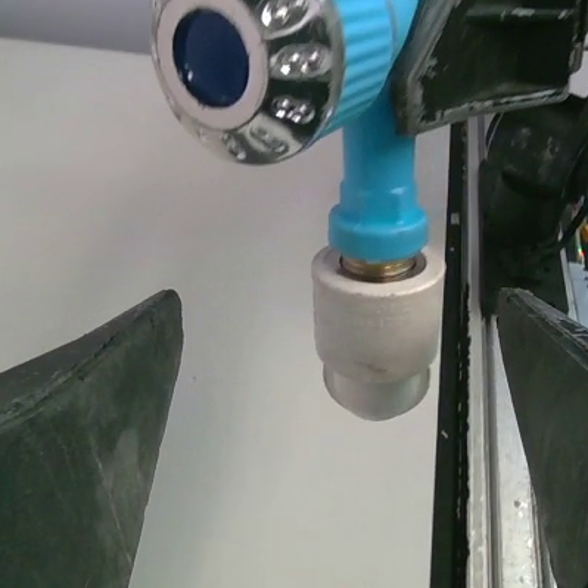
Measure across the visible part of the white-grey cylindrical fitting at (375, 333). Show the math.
True span ≈ 3.3 cm
Endpoints: (316, 333), (439, 333)
Span in the image = 439 − 316 = 123 px
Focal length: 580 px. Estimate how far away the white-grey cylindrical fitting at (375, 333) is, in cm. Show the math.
Distance from the camera = focal length × true span ÷ span in the image = 580 × 3.3 ÷ 123 = 15.6 cm
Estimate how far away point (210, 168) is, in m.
0.581
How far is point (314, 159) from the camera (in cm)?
60.0
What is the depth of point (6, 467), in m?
0.072
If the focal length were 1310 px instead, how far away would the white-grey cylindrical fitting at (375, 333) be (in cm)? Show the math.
Distance from the camera = focal length × true span ÷ span in the image = 1310 × 3.3 ÷ 123 = 35.1 cm
